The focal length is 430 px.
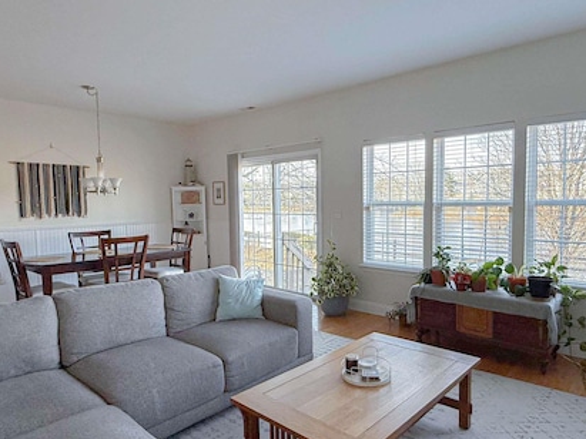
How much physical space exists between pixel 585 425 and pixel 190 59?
4.22 metres

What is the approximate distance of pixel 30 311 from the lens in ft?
7.68

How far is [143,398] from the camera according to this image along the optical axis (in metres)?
2.07

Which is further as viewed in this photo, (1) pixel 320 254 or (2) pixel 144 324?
(1) pixel 320 254

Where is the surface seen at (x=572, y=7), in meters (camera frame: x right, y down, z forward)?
(2.00, -1.49, 3.03)

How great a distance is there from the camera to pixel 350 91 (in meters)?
5.09

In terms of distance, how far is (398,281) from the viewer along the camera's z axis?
4.60m

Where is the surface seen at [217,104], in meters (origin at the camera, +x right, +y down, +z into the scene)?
(-0.98, -1.50, 5.99)

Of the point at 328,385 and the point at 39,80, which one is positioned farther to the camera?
the point at 39,80

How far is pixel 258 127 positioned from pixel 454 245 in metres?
3.35

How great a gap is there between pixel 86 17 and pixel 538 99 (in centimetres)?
361

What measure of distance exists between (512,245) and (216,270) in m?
2.65

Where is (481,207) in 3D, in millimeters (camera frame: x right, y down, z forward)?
(1829, -108, 4000)

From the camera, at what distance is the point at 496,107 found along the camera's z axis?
152 inches

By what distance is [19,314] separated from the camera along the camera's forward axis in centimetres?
231

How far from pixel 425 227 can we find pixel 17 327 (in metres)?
3.55

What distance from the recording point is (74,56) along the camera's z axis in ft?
13.5

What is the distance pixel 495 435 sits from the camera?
2203mm

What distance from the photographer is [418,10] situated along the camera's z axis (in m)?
3.11

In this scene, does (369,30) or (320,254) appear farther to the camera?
(320,254)

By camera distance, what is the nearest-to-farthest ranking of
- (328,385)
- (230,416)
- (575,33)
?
(328,385) < (230,416) < (575,33)

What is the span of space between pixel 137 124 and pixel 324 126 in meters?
3.12

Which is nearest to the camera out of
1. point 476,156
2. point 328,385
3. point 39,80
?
point 328,385
